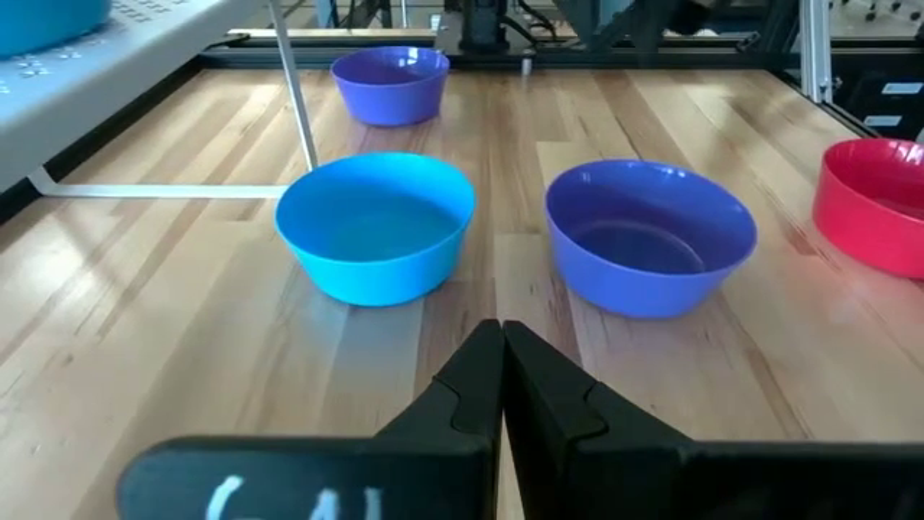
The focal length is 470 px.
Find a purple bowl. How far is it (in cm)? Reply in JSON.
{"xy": [653, 230], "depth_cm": 33.3}
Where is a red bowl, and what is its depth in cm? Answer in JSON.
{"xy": [871, 182], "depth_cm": 34.9}
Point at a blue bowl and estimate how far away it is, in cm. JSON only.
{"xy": [373, 214], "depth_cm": 34.4}
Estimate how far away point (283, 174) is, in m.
0.400
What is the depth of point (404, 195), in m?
0.341
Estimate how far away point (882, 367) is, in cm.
25.1
